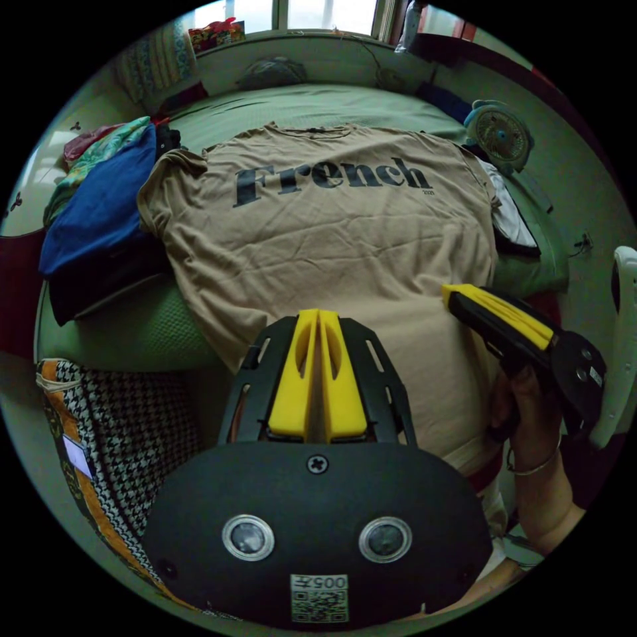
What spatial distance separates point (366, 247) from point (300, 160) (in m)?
0.207

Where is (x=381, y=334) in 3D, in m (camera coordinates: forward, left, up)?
(0.164, -0.056, -0.009)

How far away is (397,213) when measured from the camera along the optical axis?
233mm

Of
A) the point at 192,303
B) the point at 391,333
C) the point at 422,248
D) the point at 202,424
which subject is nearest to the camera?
the point at 391,333

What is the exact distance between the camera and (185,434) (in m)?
0.439

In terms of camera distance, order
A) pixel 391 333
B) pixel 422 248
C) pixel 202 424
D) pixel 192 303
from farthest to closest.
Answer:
pixel 202 424
pixel 422 248
pixel 192 303
pixel 391 333

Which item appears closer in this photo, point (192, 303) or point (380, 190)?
point (192, 303)

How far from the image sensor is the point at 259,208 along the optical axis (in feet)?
0.747

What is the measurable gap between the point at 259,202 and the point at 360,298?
20.2 centimetres

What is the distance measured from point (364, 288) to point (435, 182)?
29.7 centimetres

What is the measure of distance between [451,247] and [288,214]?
0.795ft

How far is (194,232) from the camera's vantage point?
205mm

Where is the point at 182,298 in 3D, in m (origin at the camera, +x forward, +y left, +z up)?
(0.201, 0.178, 0.032)

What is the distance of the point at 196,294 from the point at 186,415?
0.526m

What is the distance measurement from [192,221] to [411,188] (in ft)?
1.185

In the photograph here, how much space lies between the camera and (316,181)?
0.792ft

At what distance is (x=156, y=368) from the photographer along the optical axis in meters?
0.225

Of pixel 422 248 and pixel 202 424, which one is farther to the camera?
pixel 202 424

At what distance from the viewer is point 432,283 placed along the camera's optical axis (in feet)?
0.663

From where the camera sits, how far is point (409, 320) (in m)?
0.168

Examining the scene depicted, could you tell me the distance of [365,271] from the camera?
0.212 m

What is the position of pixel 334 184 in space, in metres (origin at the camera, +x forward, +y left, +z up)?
(0.244, -0.022, 0.217)
